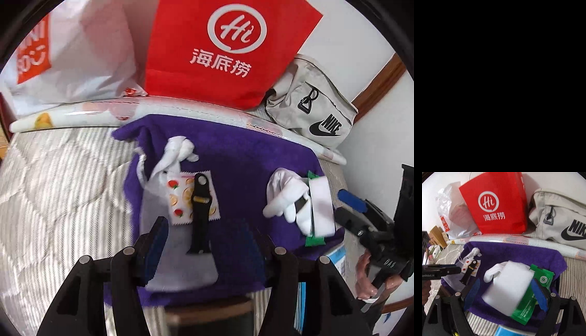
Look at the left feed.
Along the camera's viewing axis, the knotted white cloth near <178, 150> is 18.8 centimetres out.
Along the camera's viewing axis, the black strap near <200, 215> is 17.2 centimetres out.
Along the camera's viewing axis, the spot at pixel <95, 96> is 15.9 centimetres out.
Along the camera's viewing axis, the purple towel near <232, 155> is 23.3 centimetres out.
